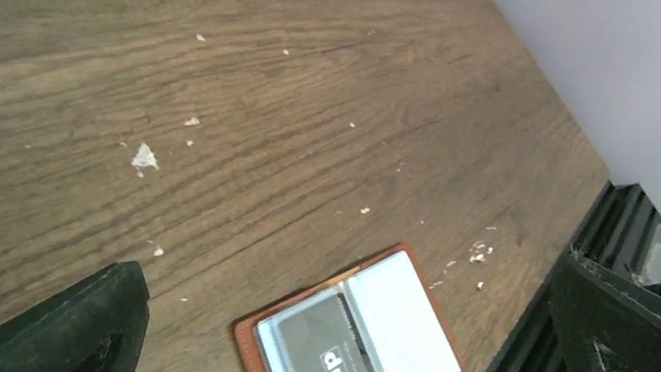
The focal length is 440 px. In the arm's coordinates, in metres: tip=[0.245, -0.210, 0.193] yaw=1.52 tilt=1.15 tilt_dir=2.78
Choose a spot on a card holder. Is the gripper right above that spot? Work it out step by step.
Card holder: at (366, 329)
Where the gripper would land: (147, 370)
Gap right in the image ≈ 0.130 m
Gap up in the image ≈ 0.030 m
Image right, in the arm's axes = (cos(yaw), sin(yaw)) = (cos(1.52), sin(1.52)) = (0.051, 0.999)
Image up, in the arm's axes = (-sin(yaw), cos(yaw)) = (-0.999, 0.051)
Move = gap right × image right + gap up × image up = 0.130 × (0.051, 0.999) + 0.030 × (-0.999, 0.051) = (-0.023, 0.131) m
New position = tip + move = (0.245, -0.210) + (-0.023, 0.131) = (0.222, -0.079) m
Distance to move = √((-0.023)² + 0.131²) = 0.133 m
Lined up (within 0.02 m)? 0.133 ≥ 0.02, so no
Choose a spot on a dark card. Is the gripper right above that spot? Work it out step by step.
Dark card: at (323, 343)
Where the gripper would land: (147, 370)
Gap right in the image ≈ 0.097 m
Gap up in the image ≈ 0.019 m
Image right, in the arm's axes = (cos(yaw), sin(yaw)) = (cos(1.52), sin(1.52)) = (0.051, 0.999)
Image up, in the arm's axes = (-sin(yaw), cos(yaw)) = (-0.999, 0.051)
Move = gap right × image right + gap up × image up = 0.097 × (0.051, 0.999) + 0.019 × (-0.999, 0.051) = (-0.014, 0.098) m
New position = tip + move = (0.245, -0.210) + (-0.014, 0.098) = (0.231, -0.112) m
Distance to move = √((-0.014)² + 0.098²) = 0.099 m
Lined up (within 0.02 m)? 0.099 ≥ 0.02, so no
